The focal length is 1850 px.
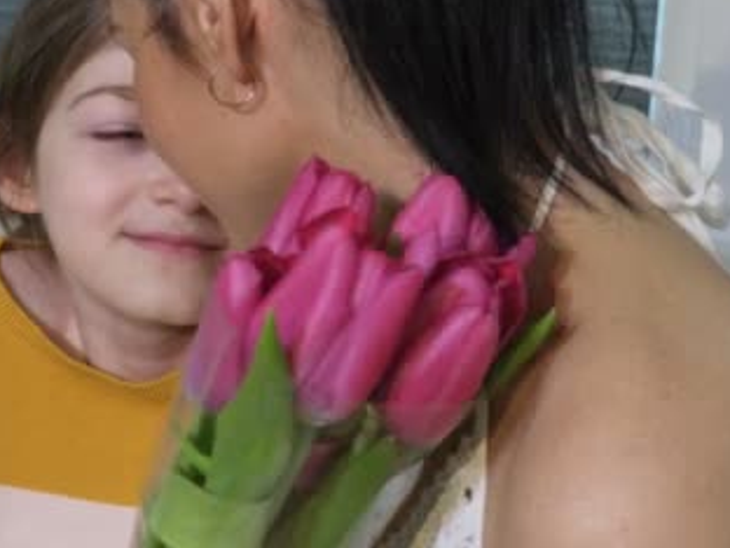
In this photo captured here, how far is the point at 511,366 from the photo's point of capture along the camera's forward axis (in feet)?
2.37

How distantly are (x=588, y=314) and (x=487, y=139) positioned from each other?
0.08 meters

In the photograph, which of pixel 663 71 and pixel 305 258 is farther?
pixel 663 71

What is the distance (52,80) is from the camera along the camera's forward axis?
1.13 meters

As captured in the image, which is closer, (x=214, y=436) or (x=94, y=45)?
(x=214, y=436)

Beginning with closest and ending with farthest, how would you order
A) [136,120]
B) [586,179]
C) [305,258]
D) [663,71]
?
1. [305,258]
2. [586,179]
3. [136,120]
4. [663,71]

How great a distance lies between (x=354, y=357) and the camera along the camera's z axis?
0.64m

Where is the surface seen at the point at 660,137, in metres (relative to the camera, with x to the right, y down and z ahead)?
(0.14, -0.06, 0.89)

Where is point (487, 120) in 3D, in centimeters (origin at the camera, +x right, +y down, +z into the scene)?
(5, -6, 75)

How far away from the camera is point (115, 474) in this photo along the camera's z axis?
1.17 metres

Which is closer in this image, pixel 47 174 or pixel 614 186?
pixel 614 186

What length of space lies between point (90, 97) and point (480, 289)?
1.63ft

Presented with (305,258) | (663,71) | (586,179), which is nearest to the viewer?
(305,258)

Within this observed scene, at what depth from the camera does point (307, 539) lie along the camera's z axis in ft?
2.44

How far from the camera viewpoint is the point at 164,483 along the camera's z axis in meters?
0.72

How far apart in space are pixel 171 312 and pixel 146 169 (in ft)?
0.28

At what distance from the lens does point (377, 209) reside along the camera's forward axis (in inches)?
28.7

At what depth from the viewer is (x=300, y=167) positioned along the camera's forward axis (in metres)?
0.76

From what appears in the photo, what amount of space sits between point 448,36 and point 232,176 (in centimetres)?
12

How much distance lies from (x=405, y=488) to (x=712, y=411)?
142mm

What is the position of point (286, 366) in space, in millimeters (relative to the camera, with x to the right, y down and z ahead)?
(-27, 32, 645)

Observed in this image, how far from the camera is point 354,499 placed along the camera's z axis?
2.41 feet

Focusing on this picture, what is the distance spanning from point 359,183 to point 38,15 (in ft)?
1.69
